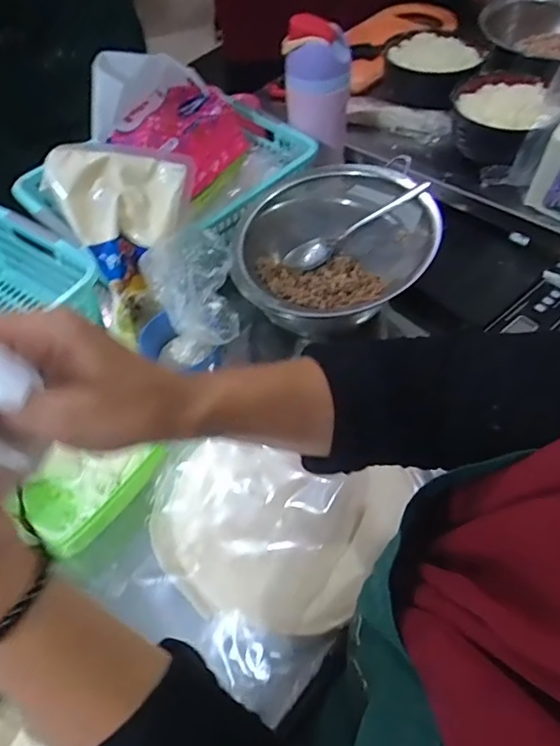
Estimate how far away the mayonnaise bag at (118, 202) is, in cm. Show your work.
Edges: (46, 187), (191, 187)
Physical size ≈ 13.8 cm
Size in the image = 191 - 46 = 145 px
Focal length ≈ 540 px
Depth = focal length · physical size / size in the image = 540 · 13.8 / 145 = 51.4 cm
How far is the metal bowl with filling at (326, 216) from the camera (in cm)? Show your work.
Edges: (230, 249), (438, 249)
Physical size ≈ 22.2 cm
Size in the image = 438 - 230 = 208 px
Depth = focal length · physical size / size in the image = 540 · 22.2 / 208 = 57.6 cm
